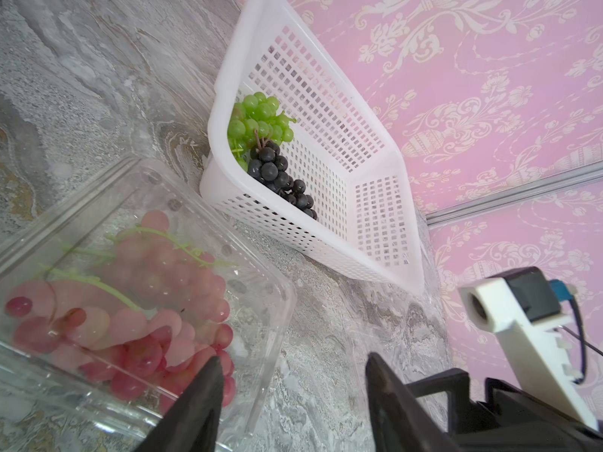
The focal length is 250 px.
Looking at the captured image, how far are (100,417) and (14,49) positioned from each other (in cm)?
25.6

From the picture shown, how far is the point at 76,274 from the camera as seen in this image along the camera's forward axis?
17.4cm

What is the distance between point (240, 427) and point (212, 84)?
357 millimetres

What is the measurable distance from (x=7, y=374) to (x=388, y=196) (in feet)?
1.551

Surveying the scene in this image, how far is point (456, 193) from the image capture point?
0.807 m

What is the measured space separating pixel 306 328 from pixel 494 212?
2.542 feet

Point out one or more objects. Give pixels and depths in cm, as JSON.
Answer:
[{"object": "white basket", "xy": [378, 219], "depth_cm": 44.9}]

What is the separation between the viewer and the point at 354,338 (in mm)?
391

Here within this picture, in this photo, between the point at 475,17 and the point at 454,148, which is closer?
the point at 475,17

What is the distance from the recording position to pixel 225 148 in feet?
0.552

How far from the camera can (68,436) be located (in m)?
0.153

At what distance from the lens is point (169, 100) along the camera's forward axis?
0.268 metres

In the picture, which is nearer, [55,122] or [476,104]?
[55,122]

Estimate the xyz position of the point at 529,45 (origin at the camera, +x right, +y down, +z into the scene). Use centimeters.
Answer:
(40.5, -30.1, 45.7)

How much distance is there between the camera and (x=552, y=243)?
679 millimetres

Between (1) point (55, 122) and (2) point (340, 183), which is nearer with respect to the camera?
(1) point (55, 122)

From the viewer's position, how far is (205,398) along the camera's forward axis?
0.076m

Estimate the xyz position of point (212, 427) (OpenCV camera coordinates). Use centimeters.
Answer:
(-2.9, 6.2, 8.4)
